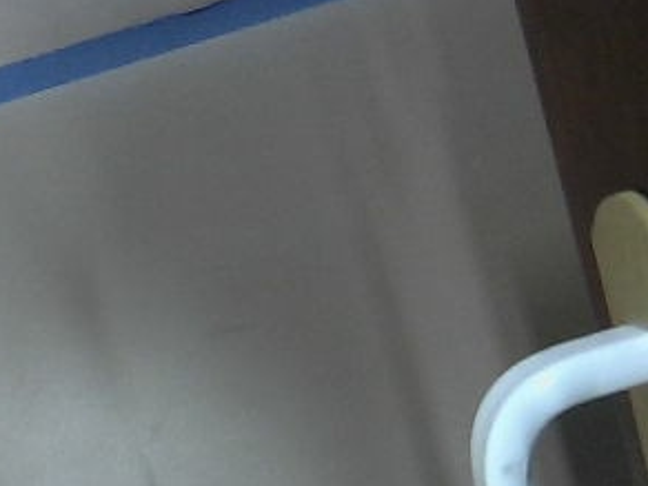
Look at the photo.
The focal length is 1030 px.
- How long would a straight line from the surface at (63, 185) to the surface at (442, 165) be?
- 11.0 cm
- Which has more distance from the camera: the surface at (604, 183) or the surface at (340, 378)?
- the surface at (340, 378)
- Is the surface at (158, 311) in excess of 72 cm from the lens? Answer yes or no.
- no
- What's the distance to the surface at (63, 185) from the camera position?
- 29.5 cm
